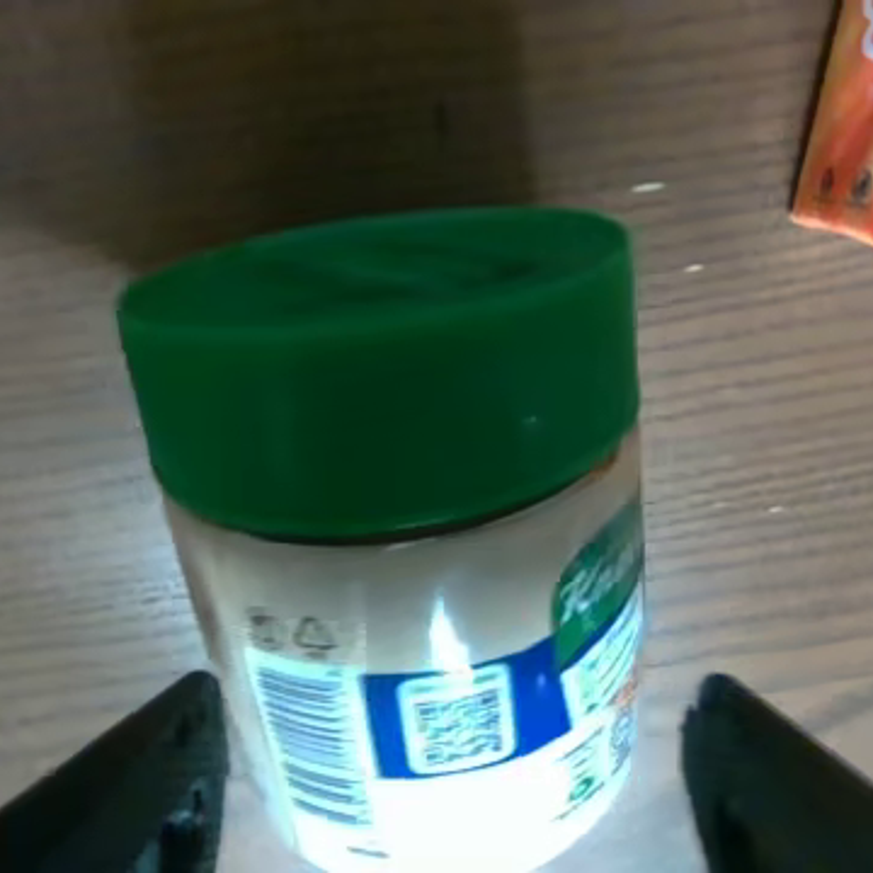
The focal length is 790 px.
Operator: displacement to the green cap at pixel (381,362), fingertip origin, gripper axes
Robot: Relative to the gripper's fingertips, the green cap at pixel (381,362) is positioned 0.5 cm to the left, 4.6 cm up and 0.1 cm back.
